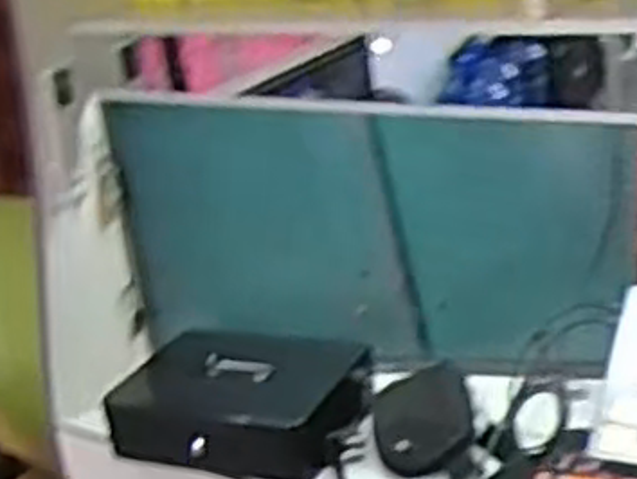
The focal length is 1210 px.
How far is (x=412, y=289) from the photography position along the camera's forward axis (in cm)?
163.9

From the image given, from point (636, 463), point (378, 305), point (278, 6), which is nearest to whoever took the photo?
point (636, 463)

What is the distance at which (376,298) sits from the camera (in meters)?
1.698

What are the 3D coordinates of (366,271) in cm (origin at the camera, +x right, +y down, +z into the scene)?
(6.6, 4.5, 169.3)

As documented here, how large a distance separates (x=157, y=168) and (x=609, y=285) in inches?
24.63

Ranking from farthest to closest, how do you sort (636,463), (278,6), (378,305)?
(378,305) > (278,6) > (636,463)

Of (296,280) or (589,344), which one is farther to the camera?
(296,280)

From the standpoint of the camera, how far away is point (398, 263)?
1664mm

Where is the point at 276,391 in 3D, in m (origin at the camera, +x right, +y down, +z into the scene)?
(-0.055, 0.198, 1.565)

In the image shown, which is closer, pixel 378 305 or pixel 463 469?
pixel 463 469

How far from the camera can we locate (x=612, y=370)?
145.4 cm

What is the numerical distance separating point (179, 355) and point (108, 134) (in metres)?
0.318

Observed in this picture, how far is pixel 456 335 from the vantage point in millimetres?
1602

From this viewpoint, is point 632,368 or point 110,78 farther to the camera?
point 110,78

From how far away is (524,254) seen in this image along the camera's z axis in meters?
1.536

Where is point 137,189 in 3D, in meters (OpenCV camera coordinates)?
(-0.250, -0.067, 1.683)

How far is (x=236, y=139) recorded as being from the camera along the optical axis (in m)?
1.643

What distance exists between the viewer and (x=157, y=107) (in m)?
1.622

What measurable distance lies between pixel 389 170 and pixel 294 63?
4.091 ft

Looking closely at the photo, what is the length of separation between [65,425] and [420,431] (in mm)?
492

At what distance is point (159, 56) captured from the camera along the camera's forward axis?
8.537 ft

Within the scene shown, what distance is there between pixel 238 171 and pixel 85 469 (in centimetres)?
46.9

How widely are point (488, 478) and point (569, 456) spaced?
0.413 ft
